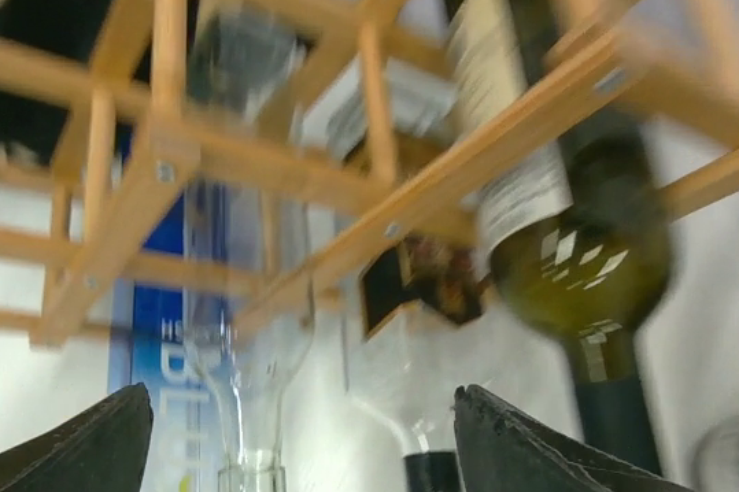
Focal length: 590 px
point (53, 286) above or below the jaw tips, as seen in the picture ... Above.
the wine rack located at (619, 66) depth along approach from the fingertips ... 8.9 cm.
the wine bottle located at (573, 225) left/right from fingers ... Right: 9.8 cm.
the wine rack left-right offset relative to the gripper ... Right: 9.4 cm.
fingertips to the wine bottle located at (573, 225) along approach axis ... 8.3 cm.
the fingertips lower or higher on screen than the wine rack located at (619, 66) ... Lower.
